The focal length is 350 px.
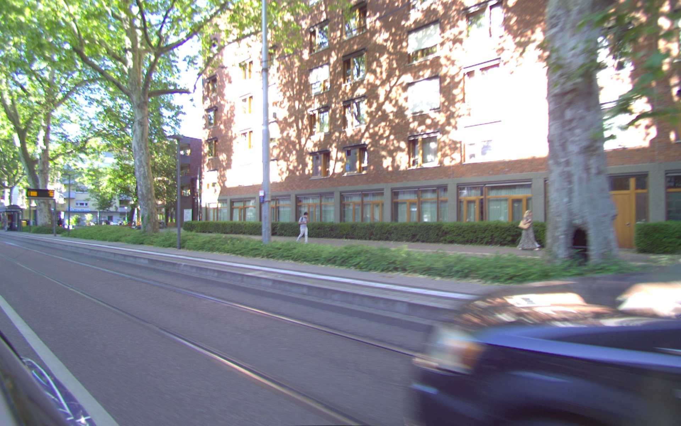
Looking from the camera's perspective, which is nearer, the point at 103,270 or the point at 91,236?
the point at 103,270

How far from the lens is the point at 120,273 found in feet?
34.1

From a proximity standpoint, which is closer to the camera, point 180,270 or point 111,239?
point 180,270

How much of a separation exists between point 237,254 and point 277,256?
6.38ft

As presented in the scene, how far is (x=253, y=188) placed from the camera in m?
30.6

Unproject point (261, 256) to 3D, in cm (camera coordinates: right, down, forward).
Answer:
(-226, 135, 1091)

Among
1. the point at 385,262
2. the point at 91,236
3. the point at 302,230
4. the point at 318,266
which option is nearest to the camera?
the point at 385,262

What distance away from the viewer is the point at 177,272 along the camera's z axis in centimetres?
933

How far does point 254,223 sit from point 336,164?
11.2 m

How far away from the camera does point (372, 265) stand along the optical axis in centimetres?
816

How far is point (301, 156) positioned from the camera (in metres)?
26.8

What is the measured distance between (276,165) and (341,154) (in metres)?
6.96

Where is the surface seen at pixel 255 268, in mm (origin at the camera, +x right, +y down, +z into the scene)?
(-1960, 1351, 8744)

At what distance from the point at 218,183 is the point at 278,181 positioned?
8.93 meters

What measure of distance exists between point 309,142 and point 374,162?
6.18 m

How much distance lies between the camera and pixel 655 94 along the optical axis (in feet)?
16.0

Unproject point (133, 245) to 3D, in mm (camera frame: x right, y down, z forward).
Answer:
(-10133, 1661, 17737)

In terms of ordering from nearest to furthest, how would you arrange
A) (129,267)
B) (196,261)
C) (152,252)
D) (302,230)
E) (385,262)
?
(385,262)
(196,261)
(129,267)
(152,252)
(302,230)

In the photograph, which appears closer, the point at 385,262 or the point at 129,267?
the point at 385,262

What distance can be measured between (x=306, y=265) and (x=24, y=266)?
35.1 feet

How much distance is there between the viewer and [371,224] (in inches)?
810

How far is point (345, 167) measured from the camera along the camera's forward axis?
2414 centimetres

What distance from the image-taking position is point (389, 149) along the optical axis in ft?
71.0
